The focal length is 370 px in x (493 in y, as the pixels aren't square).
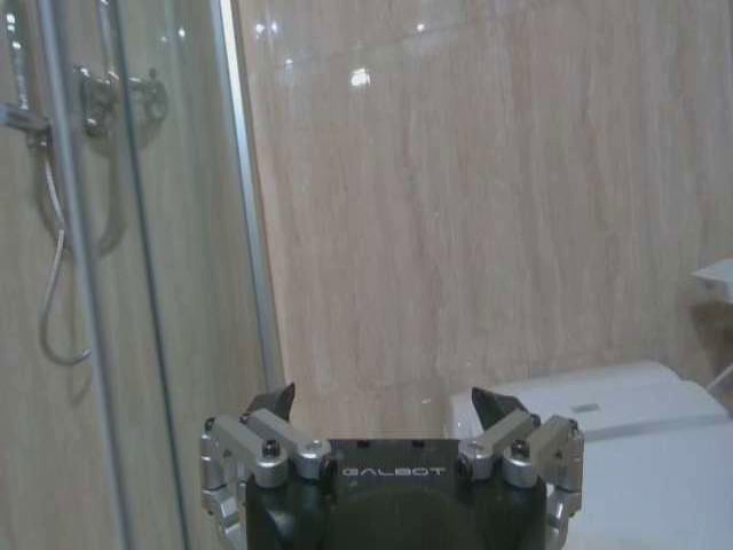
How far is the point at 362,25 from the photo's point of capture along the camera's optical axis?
87.0cm

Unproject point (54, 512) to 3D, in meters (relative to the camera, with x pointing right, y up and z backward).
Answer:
(-0.796, -0.430, -0.941)

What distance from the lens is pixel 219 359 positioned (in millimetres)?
708

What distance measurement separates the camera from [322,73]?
2.878ft

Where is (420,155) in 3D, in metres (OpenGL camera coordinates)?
(0.118, 0.223, -0.853)

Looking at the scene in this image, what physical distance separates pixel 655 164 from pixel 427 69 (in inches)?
20.58

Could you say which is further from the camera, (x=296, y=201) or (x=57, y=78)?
(x=296, y=201)

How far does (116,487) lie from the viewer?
44.8 centimetres

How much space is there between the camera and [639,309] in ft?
2.613

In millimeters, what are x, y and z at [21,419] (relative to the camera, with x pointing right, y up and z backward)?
(-892, -258, -953)

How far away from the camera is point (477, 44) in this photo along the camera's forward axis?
33.26 inches

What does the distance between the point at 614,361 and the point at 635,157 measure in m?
0.338

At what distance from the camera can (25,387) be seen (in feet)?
3.124

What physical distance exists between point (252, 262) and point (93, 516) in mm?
636

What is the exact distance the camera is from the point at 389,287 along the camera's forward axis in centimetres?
85.5

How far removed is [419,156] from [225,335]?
51.4 centimetres

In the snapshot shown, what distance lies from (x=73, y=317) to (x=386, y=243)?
0.800 metres

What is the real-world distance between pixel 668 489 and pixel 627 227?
0.485 metres

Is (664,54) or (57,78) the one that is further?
(664,54)

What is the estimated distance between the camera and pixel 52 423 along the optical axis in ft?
3.099
